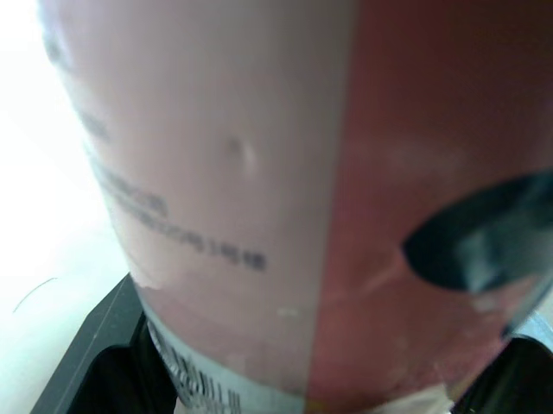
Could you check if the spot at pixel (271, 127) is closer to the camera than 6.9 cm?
Yes

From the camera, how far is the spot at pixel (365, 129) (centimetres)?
4.3 cm

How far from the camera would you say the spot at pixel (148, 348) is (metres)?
0.065 m

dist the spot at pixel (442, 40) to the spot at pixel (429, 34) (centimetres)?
0.2 cm

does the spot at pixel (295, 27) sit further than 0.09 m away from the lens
No

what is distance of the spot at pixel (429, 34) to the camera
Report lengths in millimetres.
40 mm

